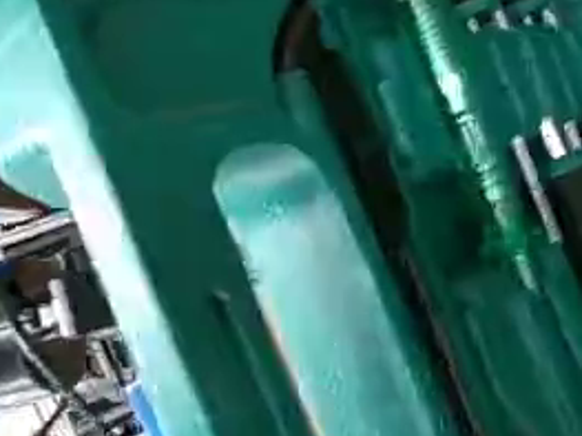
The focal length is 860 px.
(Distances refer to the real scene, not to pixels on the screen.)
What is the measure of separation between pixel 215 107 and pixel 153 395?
5.0cm

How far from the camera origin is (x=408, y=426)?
160 mm

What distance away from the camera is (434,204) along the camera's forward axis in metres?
0.18

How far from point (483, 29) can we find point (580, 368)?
0.08m

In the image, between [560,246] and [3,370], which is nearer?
[560,246]

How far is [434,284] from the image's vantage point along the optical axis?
0.571ft

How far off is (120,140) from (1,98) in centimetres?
2.5

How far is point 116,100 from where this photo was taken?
13.5 cm

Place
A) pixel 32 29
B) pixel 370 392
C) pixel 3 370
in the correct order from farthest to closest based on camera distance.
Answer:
pixel 3 370 > pixel 370 392 > pixel 32 29

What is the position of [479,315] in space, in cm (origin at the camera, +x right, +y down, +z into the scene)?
(4.0, 2.1, 17.9)

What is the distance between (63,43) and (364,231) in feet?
0.21

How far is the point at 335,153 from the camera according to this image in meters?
0.17

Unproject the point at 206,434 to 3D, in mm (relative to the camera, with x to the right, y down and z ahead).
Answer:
(-13, 33, 128)

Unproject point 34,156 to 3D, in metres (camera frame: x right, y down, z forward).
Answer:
(-0.042, -0.010, 0.142)

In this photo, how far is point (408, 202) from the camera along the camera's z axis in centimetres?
17.8

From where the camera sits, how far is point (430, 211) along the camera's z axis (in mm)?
182

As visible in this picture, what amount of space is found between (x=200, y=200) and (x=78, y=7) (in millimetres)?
35

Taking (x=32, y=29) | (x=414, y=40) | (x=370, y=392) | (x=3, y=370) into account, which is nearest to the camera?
(x=32, y=29)

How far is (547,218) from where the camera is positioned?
20.6 cm

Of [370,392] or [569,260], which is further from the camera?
[569,260]

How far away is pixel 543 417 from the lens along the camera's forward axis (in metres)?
0.18

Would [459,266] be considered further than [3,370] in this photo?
No

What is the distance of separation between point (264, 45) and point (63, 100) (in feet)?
0.15
